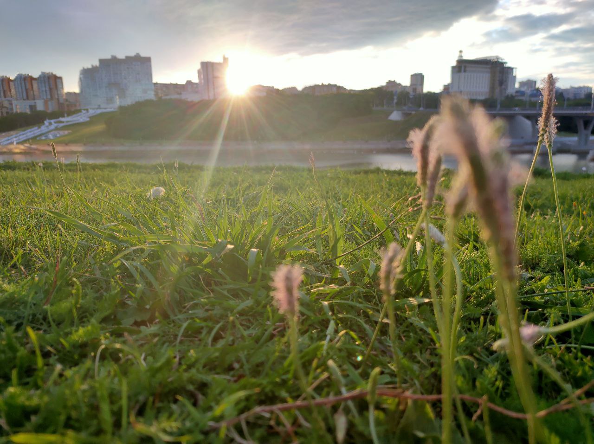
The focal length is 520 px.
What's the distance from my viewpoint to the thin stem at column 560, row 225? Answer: 0.450 meters.
